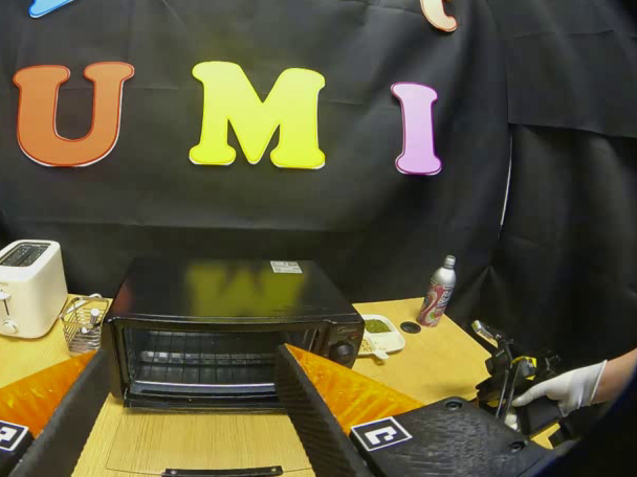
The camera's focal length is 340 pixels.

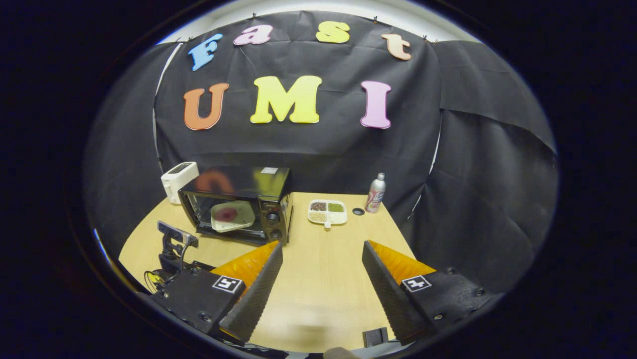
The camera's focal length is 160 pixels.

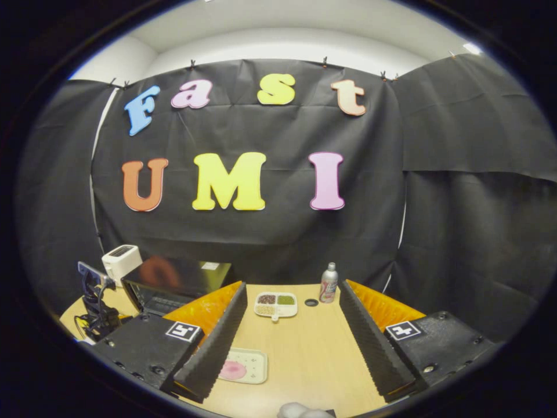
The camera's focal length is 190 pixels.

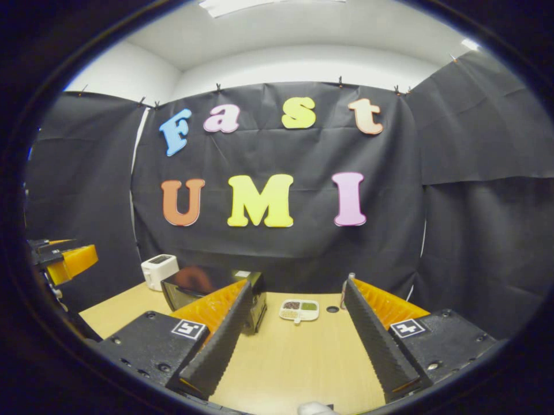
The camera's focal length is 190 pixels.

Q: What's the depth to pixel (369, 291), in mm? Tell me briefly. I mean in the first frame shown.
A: About 926 mm.
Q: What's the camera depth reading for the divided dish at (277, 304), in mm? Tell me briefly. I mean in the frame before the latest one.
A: 608 mm or so.
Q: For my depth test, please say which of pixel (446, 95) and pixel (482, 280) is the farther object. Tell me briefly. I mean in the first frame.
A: Pixel (482, 280), I'd say.
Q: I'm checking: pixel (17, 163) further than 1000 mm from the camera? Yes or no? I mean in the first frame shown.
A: no
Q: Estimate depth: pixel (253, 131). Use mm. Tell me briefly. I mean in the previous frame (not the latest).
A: Close to 798 mm.
